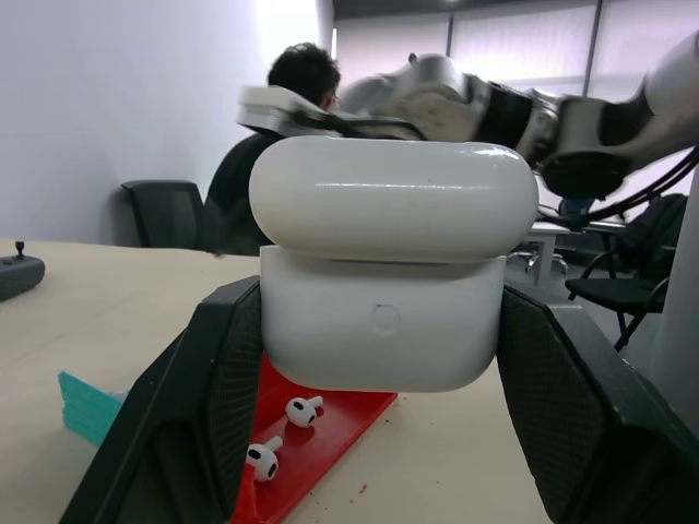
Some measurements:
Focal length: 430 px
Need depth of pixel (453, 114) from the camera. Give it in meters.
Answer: 0.309 meters
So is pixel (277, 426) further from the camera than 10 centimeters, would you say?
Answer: yes
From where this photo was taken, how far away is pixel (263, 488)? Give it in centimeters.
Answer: 23.4 centimeters
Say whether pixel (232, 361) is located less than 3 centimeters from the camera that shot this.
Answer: no
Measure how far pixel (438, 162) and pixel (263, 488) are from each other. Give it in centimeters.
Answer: 21.9 centimeters
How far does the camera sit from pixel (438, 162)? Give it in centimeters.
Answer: 8.0 centimeters
